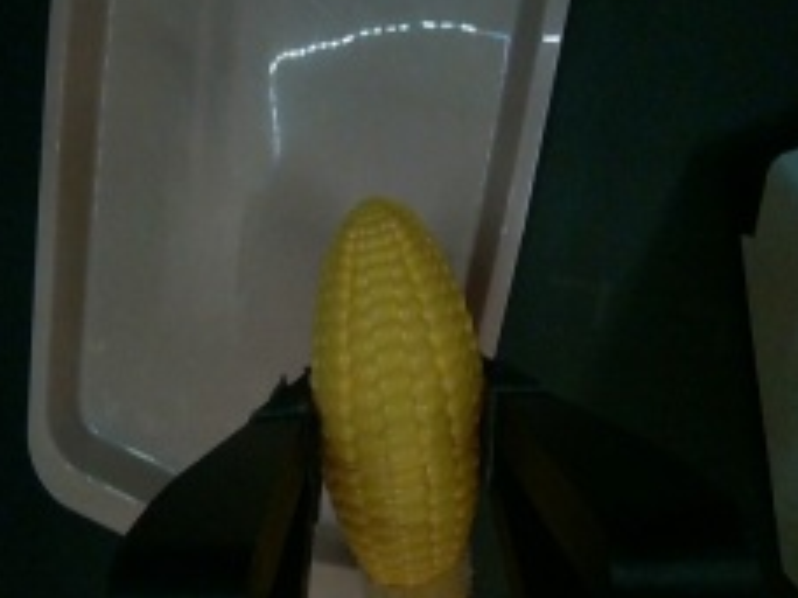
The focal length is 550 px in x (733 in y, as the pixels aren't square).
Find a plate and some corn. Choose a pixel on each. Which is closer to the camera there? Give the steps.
Plate: pixel (218, 190), depth ≈ 18.4 cm
Corn: pixel (393, 400), depth ≈ 11.0 cm
Depths: 11.0 < 18.4
Closer to the camera: corn
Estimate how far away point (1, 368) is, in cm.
20.7
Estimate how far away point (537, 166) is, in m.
0.172
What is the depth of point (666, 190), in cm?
16.8
